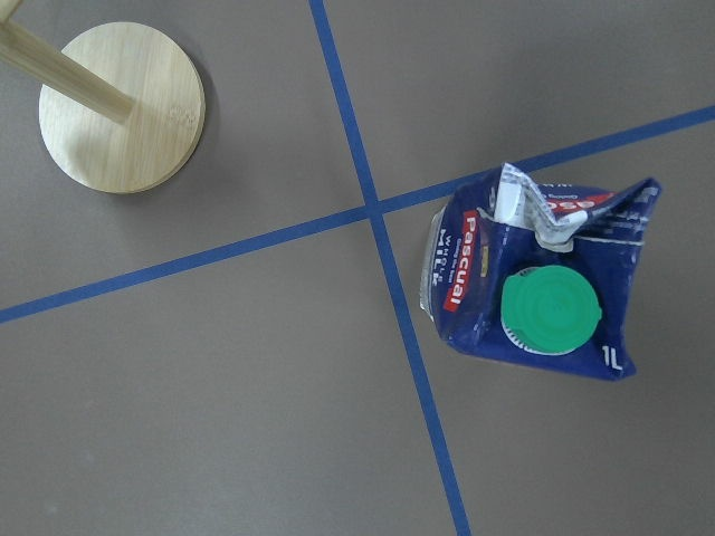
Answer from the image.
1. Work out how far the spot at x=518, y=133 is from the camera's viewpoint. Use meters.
0.373 m.
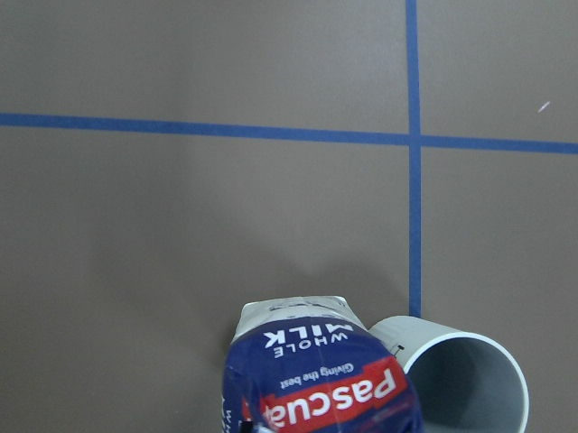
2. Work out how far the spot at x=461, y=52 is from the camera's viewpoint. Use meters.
0.360 m.
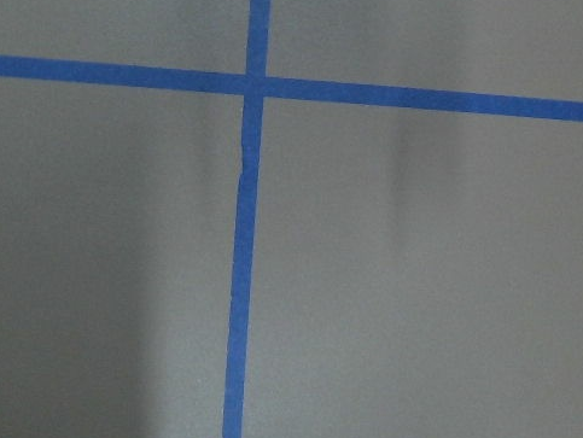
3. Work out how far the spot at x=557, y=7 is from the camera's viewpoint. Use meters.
0.289 m.
